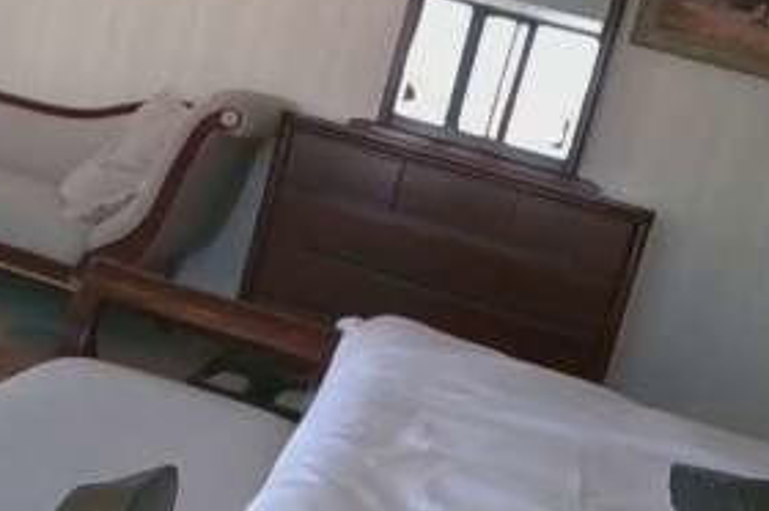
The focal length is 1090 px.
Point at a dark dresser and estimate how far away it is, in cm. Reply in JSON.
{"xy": [512, 259], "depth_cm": 327.2}
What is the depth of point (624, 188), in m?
3.68
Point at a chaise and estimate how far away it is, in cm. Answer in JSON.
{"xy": [28, 190], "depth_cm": 347.4}
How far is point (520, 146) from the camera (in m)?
3.69
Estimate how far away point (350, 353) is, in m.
1.72
